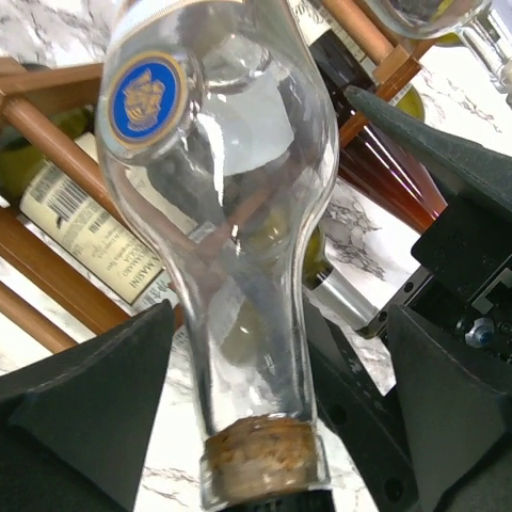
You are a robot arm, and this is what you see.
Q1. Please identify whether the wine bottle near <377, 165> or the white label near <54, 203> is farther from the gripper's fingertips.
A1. The wine bottle

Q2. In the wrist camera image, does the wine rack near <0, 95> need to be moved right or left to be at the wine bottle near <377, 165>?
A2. Right

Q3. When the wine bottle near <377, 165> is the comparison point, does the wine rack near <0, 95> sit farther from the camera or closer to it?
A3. Closer

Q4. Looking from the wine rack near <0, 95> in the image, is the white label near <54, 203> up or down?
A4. Down

